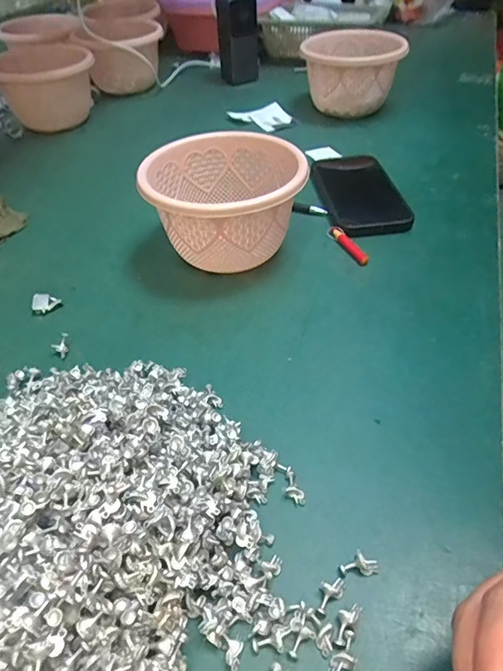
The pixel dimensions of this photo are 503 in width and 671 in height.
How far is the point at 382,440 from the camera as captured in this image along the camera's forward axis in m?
0.318

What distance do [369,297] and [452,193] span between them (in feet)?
0.696

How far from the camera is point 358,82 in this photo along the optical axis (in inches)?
24.43

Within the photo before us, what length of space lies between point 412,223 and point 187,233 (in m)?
0.231

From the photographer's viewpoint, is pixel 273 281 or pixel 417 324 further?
pixel 273 281

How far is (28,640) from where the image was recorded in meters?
0.185

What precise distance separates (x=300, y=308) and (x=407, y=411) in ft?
0.420

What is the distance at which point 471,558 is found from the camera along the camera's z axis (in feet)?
0.860

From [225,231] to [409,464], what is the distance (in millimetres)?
226

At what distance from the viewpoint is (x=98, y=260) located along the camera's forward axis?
1.546 ft

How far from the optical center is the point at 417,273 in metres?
0.436

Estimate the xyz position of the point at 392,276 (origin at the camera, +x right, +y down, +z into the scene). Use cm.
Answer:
(12.7, -5.3, 43.2)

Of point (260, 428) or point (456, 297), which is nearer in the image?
point (260, 428)

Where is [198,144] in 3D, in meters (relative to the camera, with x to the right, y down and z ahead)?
(-0.050, -0.183, 0.458)

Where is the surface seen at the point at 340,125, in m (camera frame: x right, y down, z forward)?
(0.126, -0.295, 0.673)

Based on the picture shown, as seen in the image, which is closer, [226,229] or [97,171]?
[226,229]

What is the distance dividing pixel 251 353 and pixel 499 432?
0.182 metres

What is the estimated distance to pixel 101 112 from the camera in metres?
0.730

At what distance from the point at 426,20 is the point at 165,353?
932 mm

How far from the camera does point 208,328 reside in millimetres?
397

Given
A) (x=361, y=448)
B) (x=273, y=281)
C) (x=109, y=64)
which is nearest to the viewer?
(x=361, y=448)

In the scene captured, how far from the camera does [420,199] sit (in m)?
0.519

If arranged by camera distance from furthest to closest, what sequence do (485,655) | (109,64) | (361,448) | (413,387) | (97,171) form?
(109,64) → (97,171) → (413,387) → (361,448) → (485,655)
